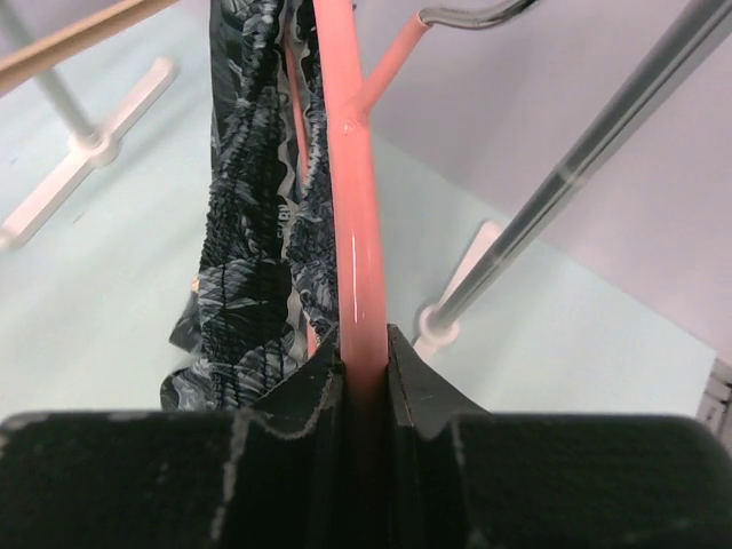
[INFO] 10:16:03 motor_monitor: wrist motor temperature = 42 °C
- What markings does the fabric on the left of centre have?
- Pale, streaky, irregular markings on black
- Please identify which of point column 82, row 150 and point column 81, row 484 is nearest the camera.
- Point column 81, row 484.
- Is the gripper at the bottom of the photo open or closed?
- The gripper is closed around something.
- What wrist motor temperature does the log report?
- The log reports a wrist motor temperature of 42 °C.
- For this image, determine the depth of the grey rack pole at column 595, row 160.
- 24.4 cm.
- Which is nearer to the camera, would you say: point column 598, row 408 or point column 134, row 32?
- Point column 598, row 408.
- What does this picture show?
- A black gripper holds a pink hanger with a dark patterned garment beside it, among metal poles above a pale surface.
